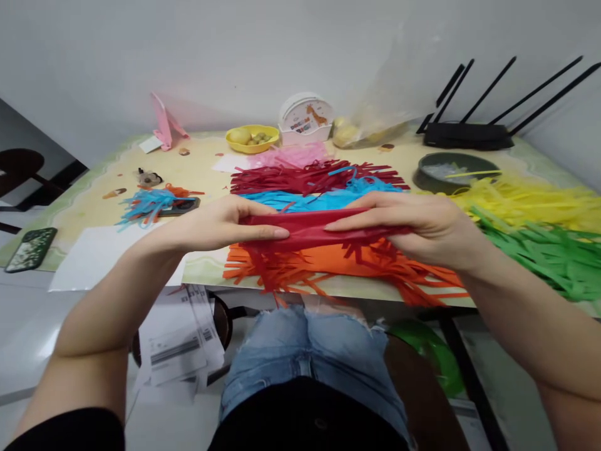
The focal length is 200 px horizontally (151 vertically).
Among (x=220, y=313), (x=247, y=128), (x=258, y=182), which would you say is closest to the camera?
(x=258, y=182)

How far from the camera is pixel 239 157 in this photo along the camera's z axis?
641mm

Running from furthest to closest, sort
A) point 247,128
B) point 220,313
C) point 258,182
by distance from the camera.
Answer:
1. point 247,128
2. point 220,313
3. point 258,182

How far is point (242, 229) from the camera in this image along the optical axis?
0.173 metres

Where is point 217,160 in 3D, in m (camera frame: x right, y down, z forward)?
(-0.289, -0.304, 0.653)

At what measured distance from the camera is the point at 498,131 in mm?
742

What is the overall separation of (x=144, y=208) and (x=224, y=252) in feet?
0.899

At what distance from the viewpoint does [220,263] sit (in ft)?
1.314

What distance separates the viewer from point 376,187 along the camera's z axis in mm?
524

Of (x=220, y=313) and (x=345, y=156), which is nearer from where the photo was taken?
(x=220, y=313)

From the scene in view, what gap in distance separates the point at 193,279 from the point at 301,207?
1.059 ft

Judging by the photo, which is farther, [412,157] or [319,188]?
[412,157]

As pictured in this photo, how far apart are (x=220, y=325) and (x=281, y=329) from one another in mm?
227

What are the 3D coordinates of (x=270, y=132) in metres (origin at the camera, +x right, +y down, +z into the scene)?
(-0.110, -0.441, 0.707)

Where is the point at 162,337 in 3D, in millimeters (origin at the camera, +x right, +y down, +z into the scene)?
(-406, 446, 514)

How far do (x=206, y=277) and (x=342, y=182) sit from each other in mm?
474

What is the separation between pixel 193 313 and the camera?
1.884 feet

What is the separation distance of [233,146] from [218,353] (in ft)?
2.800

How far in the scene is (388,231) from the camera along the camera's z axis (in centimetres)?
18.5

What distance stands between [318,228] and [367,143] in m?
0.643

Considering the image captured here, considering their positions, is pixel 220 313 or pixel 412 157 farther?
pixel 412 157

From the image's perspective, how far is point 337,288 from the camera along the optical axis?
38.9cm

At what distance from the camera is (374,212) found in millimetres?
176
